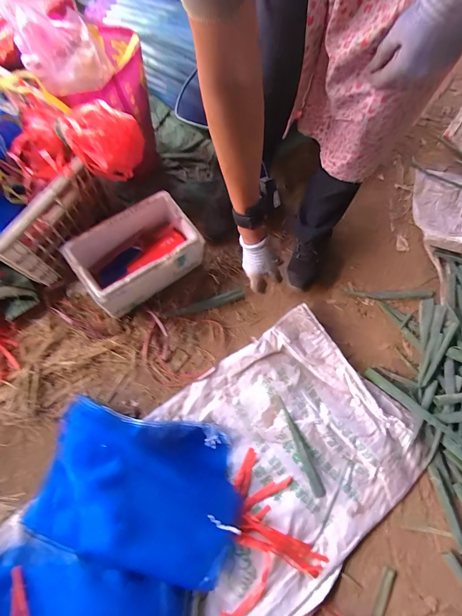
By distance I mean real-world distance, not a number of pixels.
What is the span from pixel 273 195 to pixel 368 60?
0.226m

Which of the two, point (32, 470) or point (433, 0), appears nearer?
point (433, 0)

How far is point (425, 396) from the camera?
30.18 inches

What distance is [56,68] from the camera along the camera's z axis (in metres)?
0.612

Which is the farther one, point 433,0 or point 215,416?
point 215,416

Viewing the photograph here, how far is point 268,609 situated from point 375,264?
91.9 cm

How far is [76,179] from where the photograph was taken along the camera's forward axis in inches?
25.05

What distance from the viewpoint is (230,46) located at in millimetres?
289

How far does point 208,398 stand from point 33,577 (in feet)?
1.818

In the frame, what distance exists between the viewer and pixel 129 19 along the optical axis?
0.832 meters

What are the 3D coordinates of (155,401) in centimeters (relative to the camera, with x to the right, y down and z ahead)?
(-20.1, 24.7, 77.9)

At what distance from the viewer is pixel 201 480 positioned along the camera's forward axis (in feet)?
2.264

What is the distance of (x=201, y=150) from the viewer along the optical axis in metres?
0.947

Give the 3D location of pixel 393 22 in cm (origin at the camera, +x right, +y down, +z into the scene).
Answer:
(20.1, -35.4, 36.5)

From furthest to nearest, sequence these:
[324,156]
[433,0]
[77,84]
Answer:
[77,84] → [324,156] → [433,0]

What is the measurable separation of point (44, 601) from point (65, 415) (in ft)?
1.259

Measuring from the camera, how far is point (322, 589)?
2.174 feet

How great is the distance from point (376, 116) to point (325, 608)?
1004 mm

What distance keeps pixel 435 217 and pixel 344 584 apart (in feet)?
3.443

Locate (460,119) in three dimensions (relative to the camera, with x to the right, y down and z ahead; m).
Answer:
(0.834, -0.684, 1.068)

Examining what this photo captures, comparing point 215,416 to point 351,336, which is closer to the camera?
point 215,416

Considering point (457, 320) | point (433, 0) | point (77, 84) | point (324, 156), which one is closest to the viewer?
point (433, 0)

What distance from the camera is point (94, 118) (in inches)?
20.69
